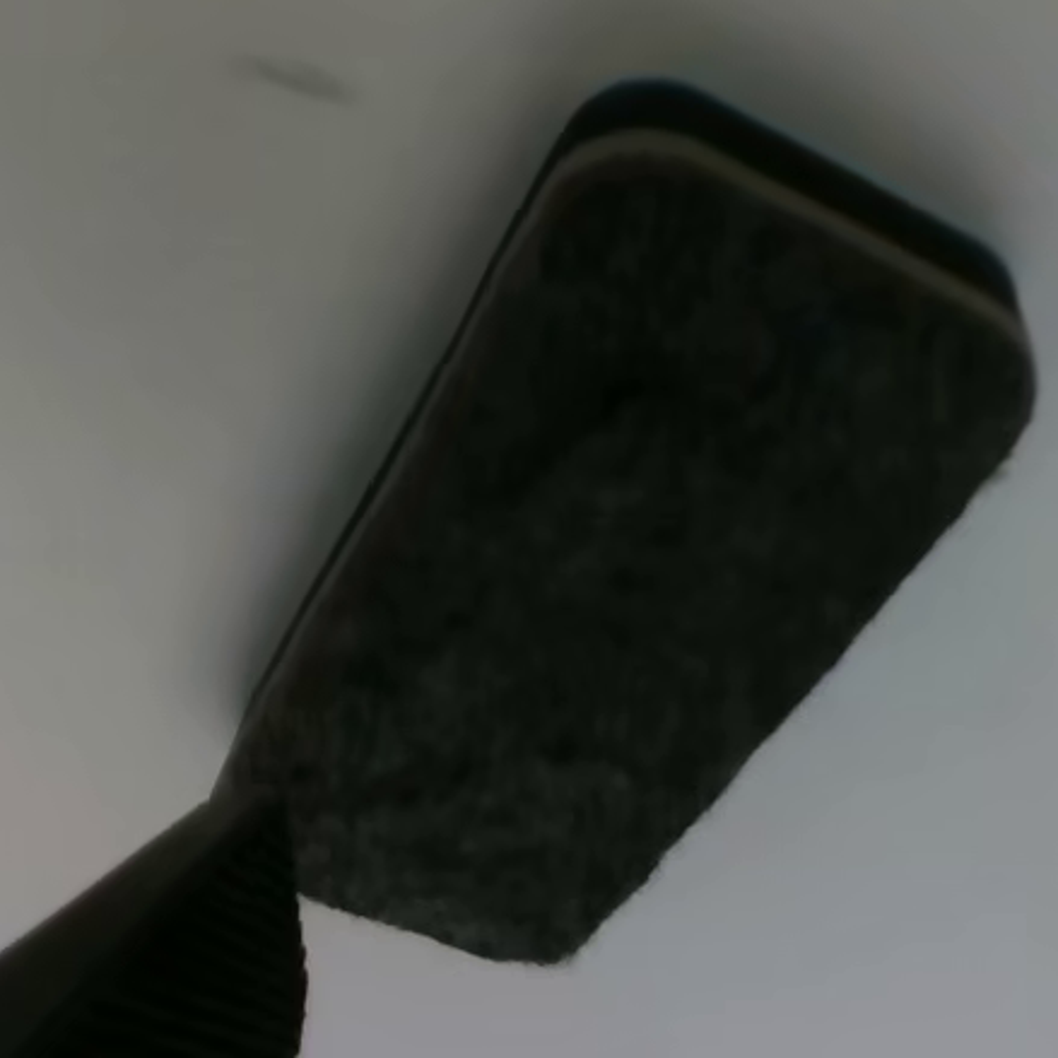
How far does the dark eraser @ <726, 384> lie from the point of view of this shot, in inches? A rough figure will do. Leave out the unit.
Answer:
6
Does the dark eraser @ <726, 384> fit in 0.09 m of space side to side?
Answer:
Yes
